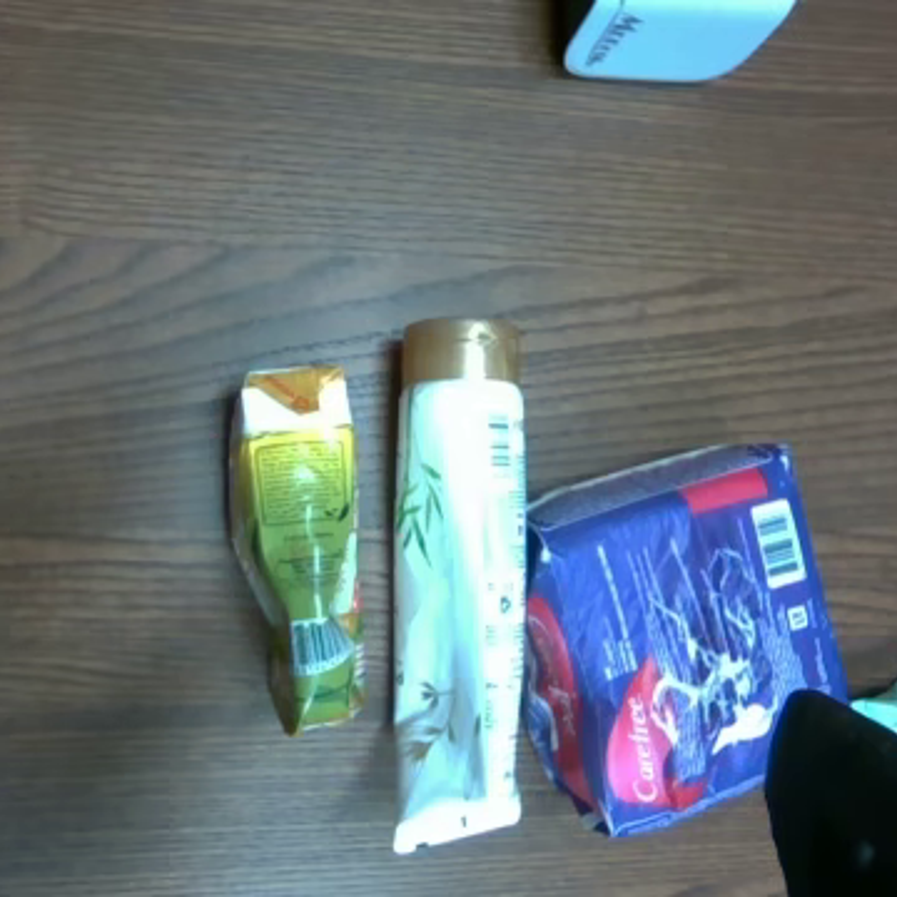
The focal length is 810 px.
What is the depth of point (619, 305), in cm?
37.5
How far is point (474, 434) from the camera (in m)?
0.307
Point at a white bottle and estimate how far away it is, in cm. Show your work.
Position in the image: (459, 459)
Edges: (459, 320), (459, 835)
Size in pixels = 835 - 320 = 515 px
True size ≈ 19.5 cm
Depth = focal length * true size / size in pixels = 810 * 19.5 / 515 = 30.7 cm
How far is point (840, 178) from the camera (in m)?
0.399
